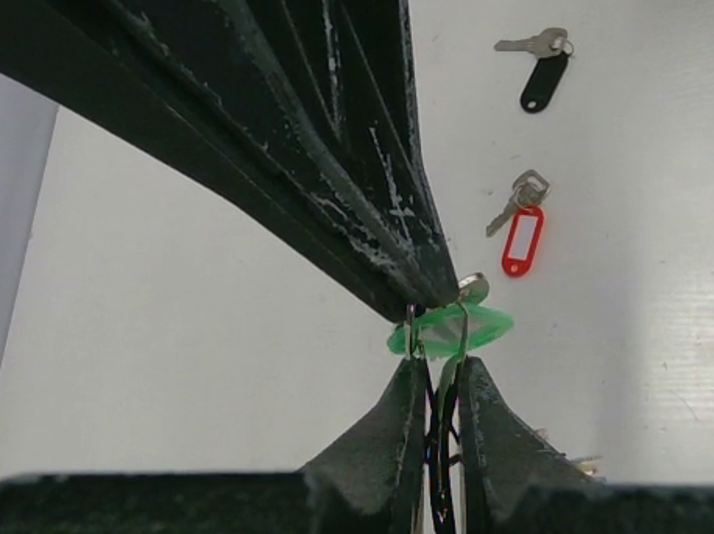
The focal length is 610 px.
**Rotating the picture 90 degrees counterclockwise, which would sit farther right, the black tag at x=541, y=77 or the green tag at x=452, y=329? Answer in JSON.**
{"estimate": "the green tag"}

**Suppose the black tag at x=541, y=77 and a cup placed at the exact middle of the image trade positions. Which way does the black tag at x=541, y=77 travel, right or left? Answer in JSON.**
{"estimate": "left"}

